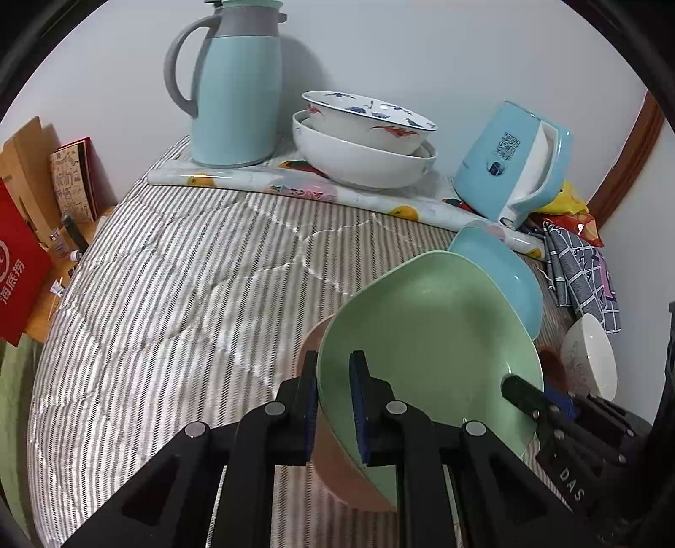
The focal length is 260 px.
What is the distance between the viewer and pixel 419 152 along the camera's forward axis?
310 millimetres

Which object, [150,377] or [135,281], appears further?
[135,281]

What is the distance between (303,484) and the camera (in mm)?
137

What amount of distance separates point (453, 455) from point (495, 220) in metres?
0.386

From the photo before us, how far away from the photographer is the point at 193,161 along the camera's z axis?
0.952ft

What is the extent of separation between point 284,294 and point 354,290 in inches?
2.42

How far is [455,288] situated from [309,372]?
0.373 feet

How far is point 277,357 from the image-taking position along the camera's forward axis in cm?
18.5

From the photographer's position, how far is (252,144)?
287mm

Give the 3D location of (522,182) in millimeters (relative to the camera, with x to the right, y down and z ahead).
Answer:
(272, -160, 275)

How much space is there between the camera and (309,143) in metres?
0.250

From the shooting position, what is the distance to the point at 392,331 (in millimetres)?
143

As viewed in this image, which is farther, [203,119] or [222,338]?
[203,119]

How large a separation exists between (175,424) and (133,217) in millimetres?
233

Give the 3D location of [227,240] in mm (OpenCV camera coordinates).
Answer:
(-104, -52, 234)

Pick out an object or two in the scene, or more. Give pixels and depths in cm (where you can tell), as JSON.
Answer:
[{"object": "blue plate", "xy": [506, 274], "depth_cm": 28.3}, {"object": "pink plate", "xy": [338, 468], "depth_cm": 12.2}, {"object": "green plate", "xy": [430, 321], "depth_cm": 15.2}, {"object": "white bowl", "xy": [591, 358]}, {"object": "teal thermos jug", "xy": [236, 93], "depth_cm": 21.9}]

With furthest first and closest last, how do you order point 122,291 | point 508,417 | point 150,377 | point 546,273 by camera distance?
1. point 546,273
2. point 122,291
3. point 150,377
4. point 508,417

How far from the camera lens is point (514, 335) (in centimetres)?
14.9
